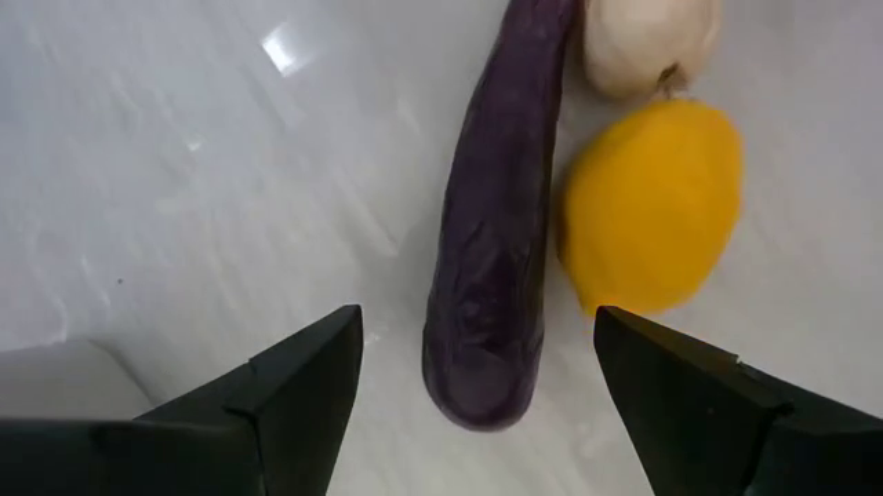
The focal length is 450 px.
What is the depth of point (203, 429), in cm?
4.7
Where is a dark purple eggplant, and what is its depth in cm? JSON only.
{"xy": [490, 262], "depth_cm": 13.4}
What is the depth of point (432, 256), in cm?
17.2
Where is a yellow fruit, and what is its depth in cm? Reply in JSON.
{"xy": [650, 207], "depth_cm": 12.3}
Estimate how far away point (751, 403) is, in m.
0.06
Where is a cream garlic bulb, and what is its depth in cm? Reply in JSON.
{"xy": [645, 40], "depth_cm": 12.6}
